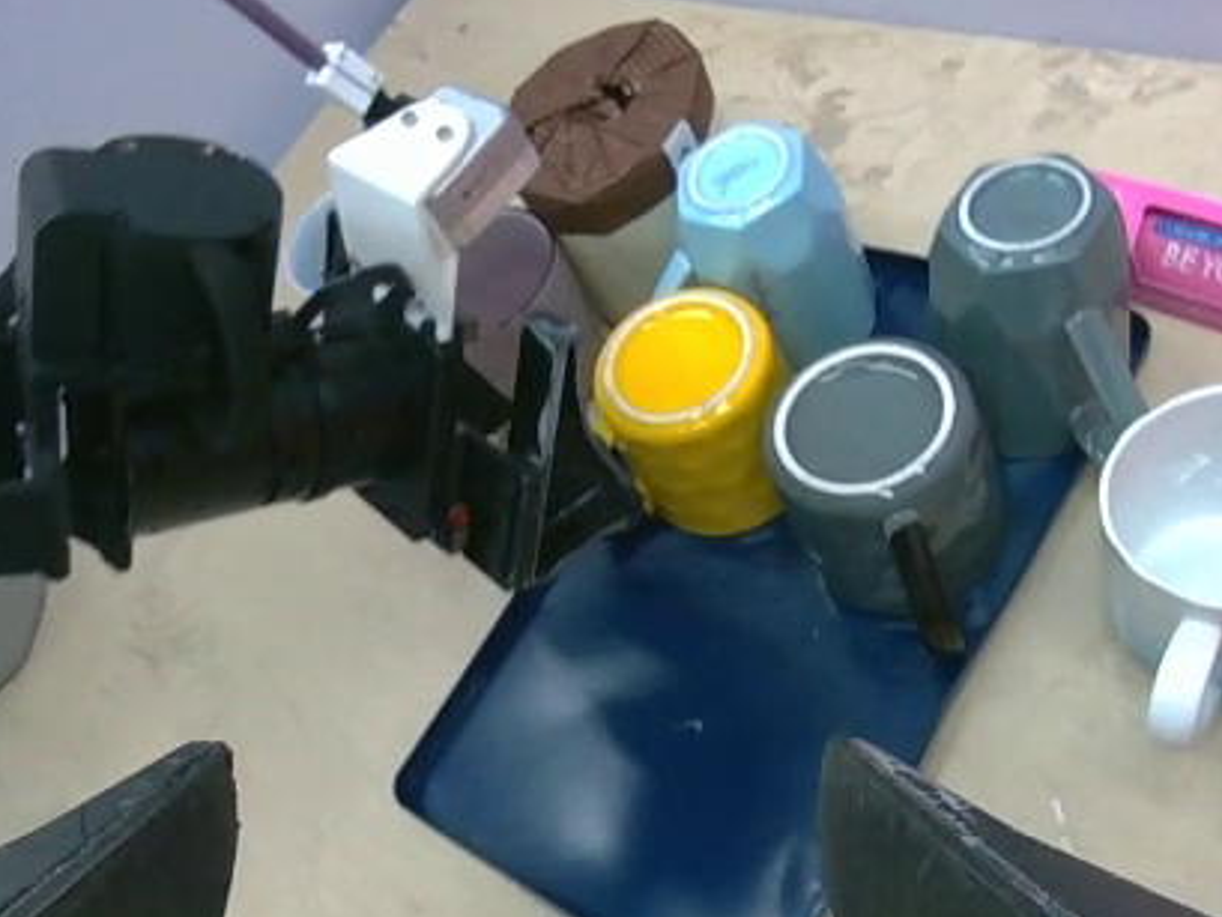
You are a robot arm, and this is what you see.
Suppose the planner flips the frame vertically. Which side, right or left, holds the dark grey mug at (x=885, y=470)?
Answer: right
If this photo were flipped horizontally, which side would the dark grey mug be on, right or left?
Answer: left
